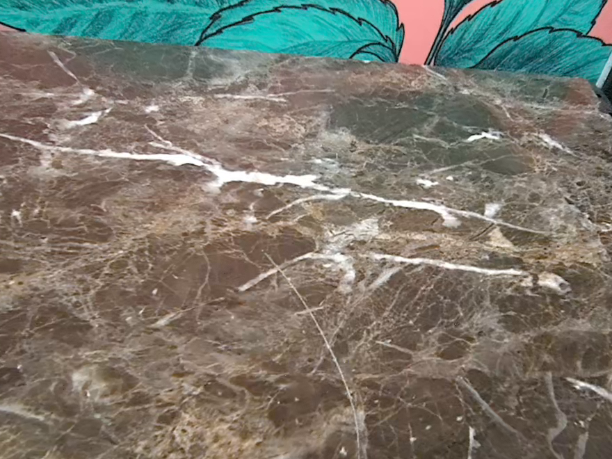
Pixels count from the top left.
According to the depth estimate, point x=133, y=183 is 276 millimetres from the camera.
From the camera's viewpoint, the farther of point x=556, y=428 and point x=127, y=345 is point x=127, y=345.
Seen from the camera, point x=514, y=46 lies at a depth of 419 millimetres.
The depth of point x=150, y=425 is 179 millimetres.
